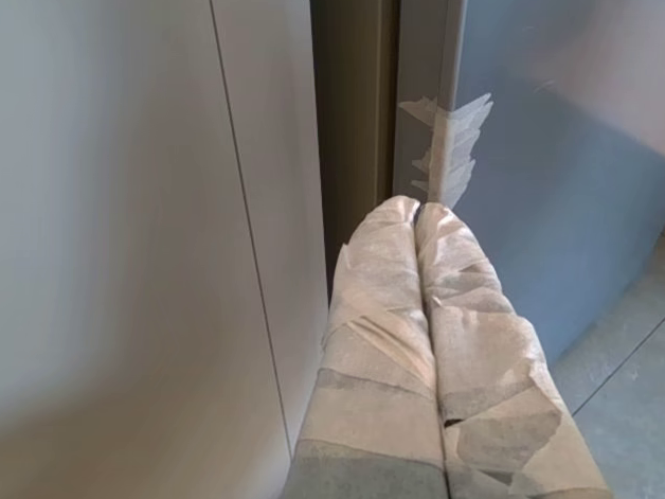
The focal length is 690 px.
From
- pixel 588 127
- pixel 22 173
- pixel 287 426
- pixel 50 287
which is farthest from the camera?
pixel 287 426

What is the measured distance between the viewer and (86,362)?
432mm

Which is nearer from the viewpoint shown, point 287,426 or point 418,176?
point 418,176

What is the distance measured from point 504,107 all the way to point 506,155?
5.5 cm

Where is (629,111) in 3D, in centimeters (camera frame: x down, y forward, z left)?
(-13.1, 65.1, -28.1)

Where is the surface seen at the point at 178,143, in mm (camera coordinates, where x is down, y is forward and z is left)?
(-59, 388, 86)

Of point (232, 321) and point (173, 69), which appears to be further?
point (232, 321)

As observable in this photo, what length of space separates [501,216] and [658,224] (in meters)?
0.590

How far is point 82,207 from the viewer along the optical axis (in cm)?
36.4

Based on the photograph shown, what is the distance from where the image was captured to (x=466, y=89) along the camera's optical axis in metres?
0.415

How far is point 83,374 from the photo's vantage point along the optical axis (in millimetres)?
437

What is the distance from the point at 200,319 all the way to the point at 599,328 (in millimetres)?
851

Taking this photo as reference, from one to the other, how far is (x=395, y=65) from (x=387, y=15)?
0.134ft

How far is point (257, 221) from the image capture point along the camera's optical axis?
48.1 centimetres

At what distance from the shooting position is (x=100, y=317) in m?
0.420

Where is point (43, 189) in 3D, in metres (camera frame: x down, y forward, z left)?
(-0.029, 0.342, 0.141)

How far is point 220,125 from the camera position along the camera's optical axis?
404 mm

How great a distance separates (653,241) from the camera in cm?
108.6

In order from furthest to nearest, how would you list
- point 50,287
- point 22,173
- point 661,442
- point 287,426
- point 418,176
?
point 661,442 > point 287,426 > point 418,176 > point 50,287 > point 22,173

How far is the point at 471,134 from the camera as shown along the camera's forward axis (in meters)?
0.451

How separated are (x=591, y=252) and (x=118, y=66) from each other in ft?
2.188

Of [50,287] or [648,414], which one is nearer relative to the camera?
[50,287]

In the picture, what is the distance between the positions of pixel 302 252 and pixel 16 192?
0.816 feet
